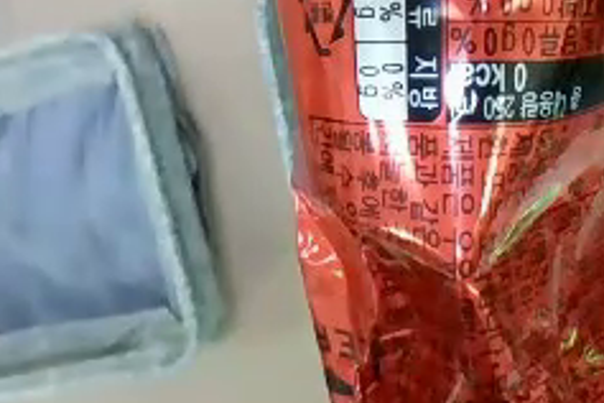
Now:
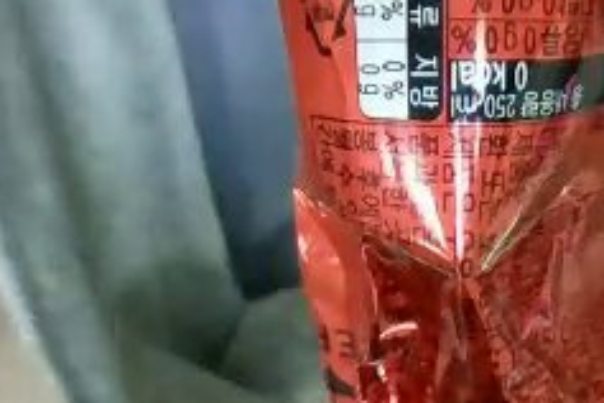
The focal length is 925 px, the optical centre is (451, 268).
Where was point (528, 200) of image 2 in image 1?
moved
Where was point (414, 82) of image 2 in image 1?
moved
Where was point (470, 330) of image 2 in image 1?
moved
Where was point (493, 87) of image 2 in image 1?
moved
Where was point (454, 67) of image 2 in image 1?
moved
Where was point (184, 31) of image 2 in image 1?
hidden
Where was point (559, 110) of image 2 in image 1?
moved
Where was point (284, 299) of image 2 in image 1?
hidden
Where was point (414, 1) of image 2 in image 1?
moved
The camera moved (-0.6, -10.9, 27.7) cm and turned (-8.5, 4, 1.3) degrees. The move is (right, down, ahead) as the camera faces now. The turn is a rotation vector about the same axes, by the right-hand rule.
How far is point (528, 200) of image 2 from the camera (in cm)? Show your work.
In image 1: it moved, so can't triangulate
Estimated depth ≈ 9.5 cm
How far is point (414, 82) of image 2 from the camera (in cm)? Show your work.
In image 1: it moved, so can't triangulate
Estimated depth ≈ 8.9 cm
